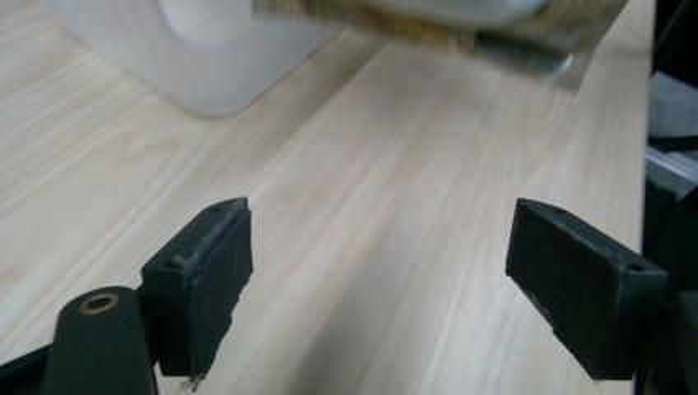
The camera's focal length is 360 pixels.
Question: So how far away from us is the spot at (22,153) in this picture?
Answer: about 16.1 centimeters

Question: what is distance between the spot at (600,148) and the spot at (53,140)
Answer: about 30.6 centimeters

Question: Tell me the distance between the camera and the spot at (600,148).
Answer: about 22.7 centimeters

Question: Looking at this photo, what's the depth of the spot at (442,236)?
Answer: about 17.5 centimeters

